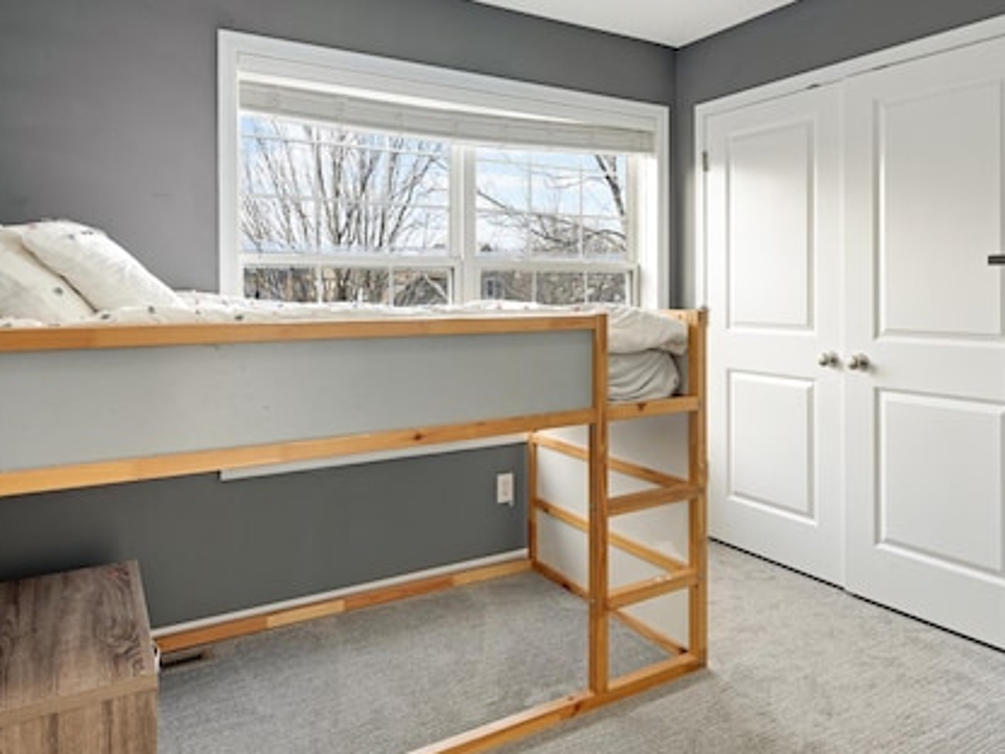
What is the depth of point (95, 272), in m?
1.69
